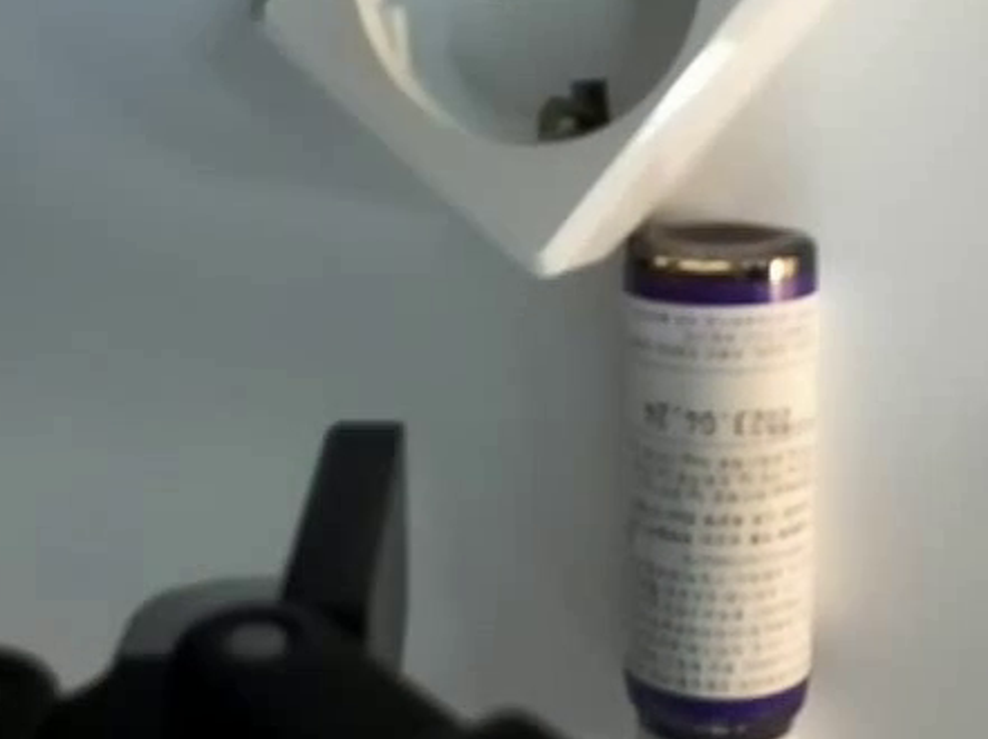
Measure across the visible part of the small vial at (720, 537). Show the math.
Physical size ≈ 2.3 cm
Endpoints: (630, 537), (814, 537)
Size in pixels = 814 - 630 = 184 px
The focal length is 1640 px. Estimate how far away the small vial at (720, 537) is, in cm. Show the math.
Distance from the camera = focal length * physical size / size in pixels = 1640 * 2.3 / 184 = 20.5 cm
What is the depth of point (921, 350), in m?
0.20
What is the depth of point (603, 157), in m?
0.17
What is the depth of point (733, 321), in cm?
19.3
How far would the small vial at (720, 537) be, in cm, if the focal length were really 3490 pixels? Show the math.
Distance from the camera = focal length * physical size / size in pixels = 3490 * 2.3 / 184 = 43.6 cm
